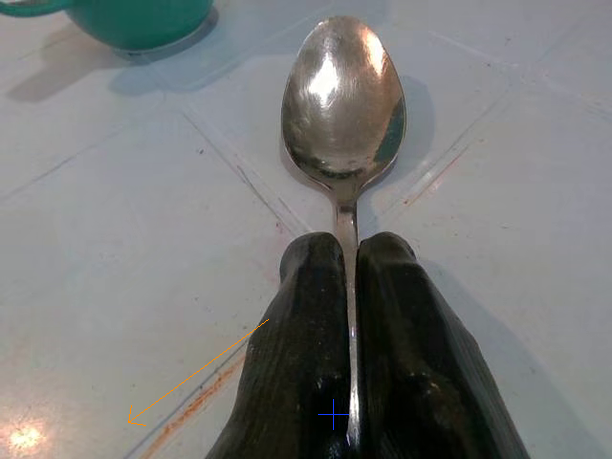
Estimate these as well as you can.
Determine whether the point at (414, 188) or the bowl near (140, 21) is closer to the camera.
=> point at (414, 188)
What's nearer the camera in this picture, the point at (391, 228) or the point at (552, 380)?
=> point at (552, 380)
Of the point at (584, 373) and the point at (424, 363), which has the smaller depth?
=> point at (424, 363)
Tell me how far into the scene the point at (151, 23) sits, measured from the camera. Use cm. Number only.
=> 17.1
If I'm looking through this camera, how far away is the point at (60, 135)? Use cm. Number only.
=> 15.9
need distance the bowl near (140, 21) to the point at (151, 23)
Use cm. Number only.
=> 0.5
